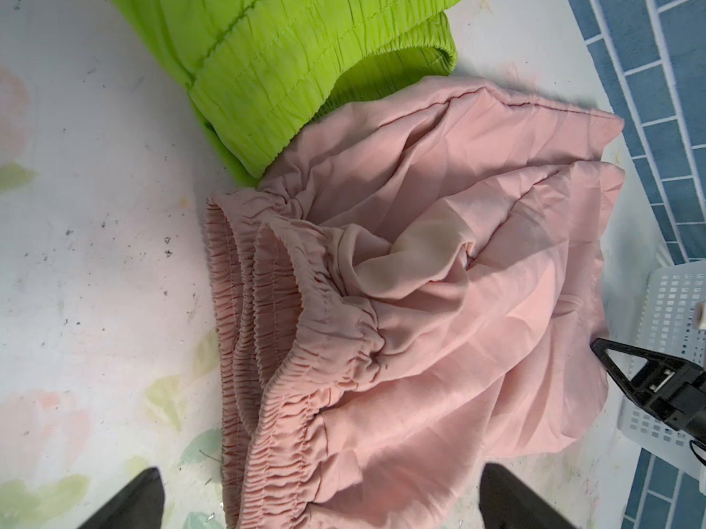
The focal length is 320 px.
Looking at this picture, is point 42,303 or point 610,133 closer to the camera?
point 42,303

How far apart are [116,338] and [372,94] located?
20.4cm

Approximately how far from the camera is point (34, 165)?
131mm

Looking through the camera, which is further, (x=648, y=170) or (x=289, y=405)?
(x=648, y=170)

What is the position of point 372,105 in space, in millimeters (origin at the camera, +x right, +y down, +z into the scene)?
(9, -84, 194)

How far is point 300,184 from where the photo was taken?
0.18m

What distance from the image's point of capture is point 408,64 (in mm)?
235

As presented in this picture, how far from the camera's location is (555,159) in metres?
0.38

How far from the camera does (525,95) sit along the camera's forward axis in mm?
311

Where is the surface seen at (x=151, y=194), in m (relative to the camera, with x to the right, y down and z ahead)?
(-0.104, -0.033, 0.158)

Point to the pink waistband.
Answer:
[266,357]

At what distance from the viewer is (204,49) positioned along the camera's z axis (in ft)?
0.47

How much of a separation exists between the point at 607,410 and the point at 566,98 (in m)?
0.47

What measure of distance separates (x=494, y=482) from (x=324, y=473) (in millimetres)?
100

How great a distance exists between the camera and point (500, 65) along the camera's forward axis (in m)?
0.33

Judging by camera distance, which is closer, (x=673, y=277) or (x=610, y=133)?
(x=610, y=133)

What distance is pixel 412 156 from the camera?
21.7 cm

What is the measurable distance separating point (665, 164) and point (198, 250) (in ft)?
2.31
